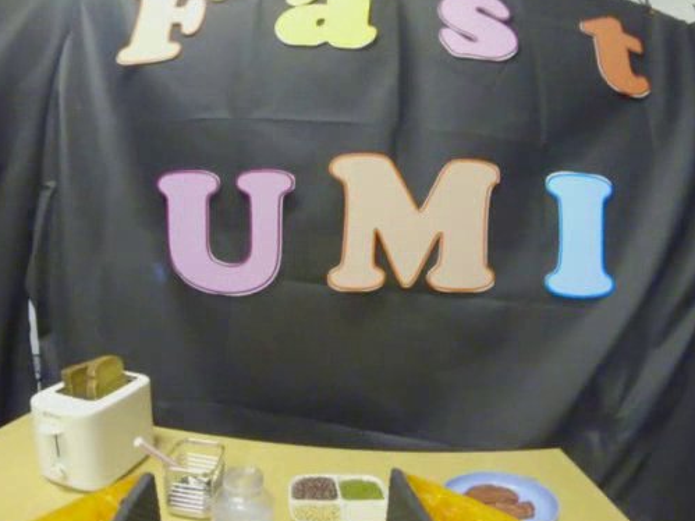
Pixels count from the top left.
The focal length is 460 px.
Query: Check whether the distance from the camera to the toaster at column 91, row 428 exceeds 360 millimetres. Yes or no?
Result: yes
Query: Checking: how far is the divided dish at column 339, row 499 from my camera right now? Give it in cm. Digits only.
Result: 58.7
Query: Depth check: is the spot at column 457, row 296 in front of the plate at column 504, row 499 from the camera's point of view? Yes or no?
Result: no
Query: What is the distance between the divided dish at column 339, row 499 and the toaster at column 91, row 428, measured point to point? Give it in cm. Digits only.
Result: 37.9
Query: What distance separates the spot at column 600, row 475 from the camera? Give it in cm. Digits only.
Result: 83.5
